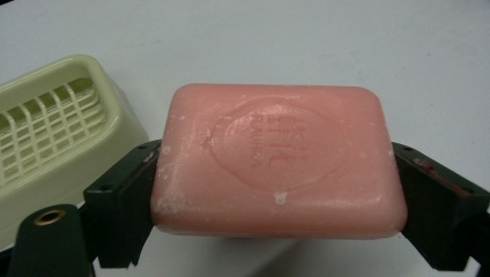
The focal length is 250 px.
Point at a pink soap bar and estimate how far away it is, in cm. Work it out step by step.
Pixel: (276, 169)
Endpoints: (158, 159), (394, 163)
Size in pixels = √((394 - 158)² + (163 - 159)²) = 236 px
Actual size ≈ 7.1 cm
Distance from the camera = focal length × actual size / size in pixels = 250 × 7.1 / 236 = 7.5 cm
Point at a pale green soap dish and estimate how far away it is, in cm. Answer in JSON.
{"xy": [72, 129], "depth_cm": 15.3}
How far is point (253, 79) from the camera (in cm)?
18.4
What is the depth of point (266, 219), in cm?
6.7
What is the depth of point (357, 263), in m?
0.12
